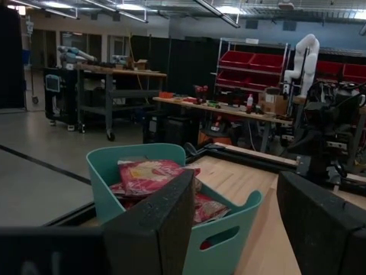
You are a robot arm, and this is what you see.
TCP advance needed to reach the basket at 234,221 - 133 mm
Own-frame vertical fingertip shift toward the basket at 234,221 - Down
